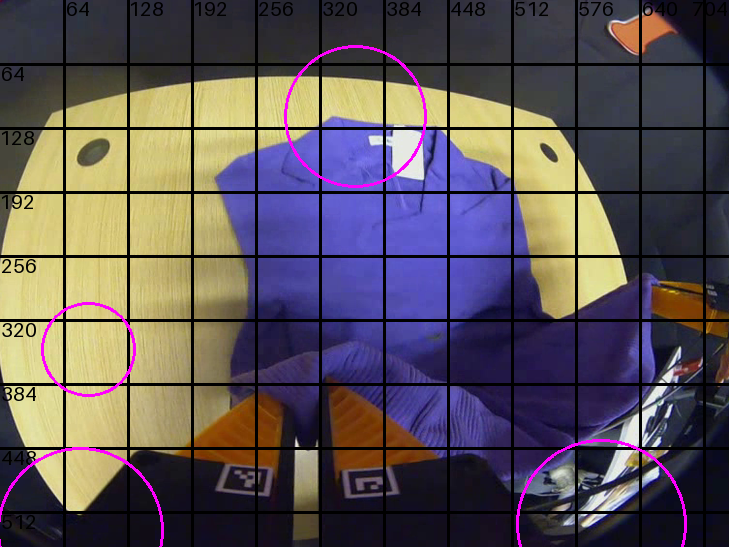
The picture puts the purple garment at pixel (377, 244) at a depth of 37.1 cm.
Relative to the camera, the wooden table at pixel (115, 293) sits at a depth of 28.0 cm.
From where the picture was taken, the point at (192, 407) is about 27.2 cm away.
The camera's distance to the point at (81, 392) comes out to 22.9 cm.
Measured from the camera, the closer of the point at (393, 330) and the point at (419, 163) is the point at (393, 330).
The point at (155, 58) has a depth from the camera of 27.6 cm.
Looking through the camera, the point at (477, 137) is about 50.9 cm away.
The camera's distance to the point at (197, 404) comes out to 27.5 cm.
